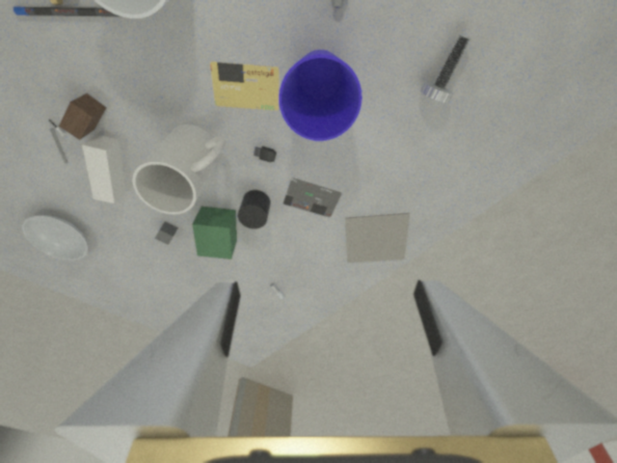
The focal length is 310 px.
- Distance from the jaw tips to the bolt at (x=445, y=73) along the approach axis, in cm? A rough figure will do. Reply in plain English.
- The approach-axis offset between the TCP and the bolt at (x=445, y=73) is 32 centimetres.
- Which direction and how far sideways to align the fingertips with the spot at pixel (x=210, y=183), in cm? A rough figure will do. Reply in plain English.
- The left/right gap between the gripper fingers and the spot at pixel (x=210, y=183) measures 16 centimetres left.
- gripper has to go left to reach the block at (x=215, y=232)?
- yep
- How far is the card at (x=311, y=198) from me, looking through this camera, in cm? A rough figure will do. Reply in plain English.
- Looking through the camera, the card at (x=311, y=198) is about 51 centimetres away.
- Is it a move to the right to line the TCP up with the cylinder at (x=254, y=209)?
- nope
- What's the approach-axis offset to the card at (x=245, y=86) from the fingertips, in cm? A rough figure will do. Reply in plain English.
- Along the tool axis, the card at (x=245, y=86) sits beyond the tool tip by 35 centimetres.
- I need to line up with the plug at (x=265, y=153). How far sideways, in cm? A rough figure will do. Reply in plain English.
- With respect to the gripper tips, the lateral displacement of the plug at (x=265, y=153) is 7 centimetres left.
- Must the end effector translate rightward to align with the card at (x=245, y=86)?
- nope
